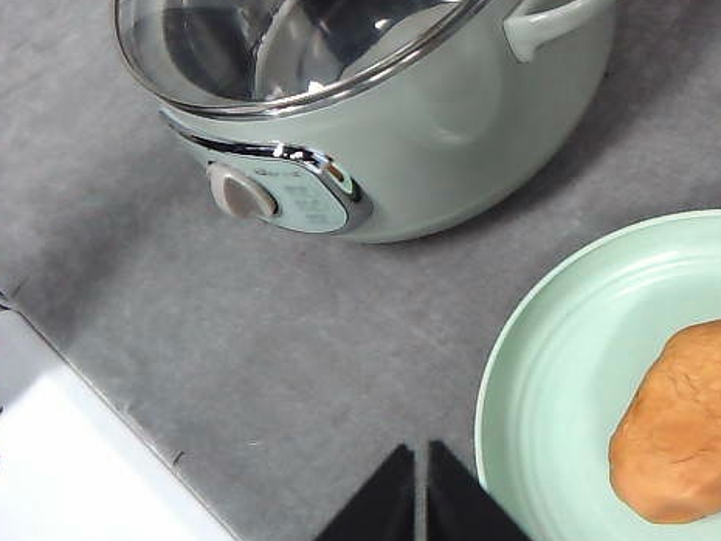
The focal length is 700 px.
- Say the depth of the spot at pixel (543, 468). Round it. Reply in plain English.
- Maybe 12 inches.
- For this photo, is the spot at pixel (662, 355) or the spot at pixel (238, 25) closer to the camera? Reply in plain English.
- The nearer one is the spot at pixel (662, 355).
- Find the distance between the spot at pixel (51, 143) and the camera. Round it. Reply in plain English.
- The spot at pixel (51, 143) sits about 24 inches away.
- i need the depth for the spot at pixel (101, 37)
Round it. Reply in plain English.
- Roughly 26 inches from the viewpoint.
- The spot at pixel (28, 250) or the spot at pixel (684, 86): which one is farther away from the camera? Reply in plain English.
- Probably the spot at pixel (28, 250).
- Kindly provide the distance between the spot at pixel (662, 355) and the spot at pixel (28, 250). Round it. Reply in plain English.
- Somewhere around 19 inches.
